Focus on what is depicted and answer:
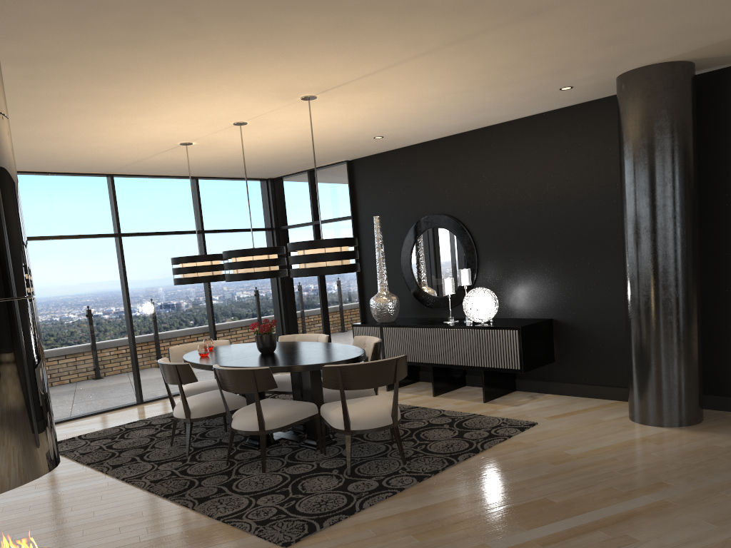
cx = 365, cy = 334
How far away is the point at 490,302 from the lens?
6.14 meters

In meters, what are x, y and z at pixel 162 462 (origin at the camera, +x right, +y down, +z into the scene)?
(-1.65, 1.04, 5.11)

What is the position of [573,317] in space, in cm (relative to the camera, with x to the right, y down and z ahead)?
(200, -16, 606)

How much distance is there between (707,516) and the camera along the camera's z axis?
3.34 meters

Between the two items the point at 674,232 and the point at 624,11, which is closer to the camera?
the point at 624,11

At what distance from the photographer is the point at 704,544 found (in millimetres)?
3057

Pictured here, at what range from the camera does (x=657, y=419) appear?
4.95 metres

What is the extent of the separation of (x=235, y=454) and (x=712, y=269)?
4.18m

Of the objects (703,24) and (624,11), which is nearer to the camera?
(624,11)

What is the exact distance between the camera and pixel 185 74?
154 inches

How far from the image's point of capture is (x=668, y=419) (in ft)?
16.1

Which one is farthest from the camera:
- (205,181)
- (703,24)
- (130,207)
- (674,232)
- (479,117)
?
(205,181)

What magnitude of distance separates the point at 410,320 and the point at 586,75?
3206 mm

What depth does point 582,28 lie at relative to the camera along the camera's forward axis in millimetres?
3701

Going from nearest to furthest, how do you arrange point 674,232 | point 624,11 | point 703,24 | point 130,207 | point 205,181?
point 624,11, point 703,24, point 674,232, point 130,207, point 205,181

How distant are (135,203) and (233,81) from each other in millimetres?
3904

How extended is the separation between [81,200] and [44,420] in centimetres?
571

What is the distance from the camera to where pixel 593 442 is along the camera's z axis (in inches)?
186

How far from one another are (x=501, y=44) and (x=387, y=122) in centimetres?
206

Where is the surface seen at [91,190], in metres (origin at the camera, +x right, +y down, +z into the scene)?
(-3.12, -1.64, 7.19)

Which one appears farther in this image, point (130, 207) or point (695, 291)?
point (130, 207)

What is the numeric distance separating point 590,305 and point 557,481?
243 centimetres

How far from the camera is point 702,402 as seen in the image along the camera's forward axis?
4995 millimetres
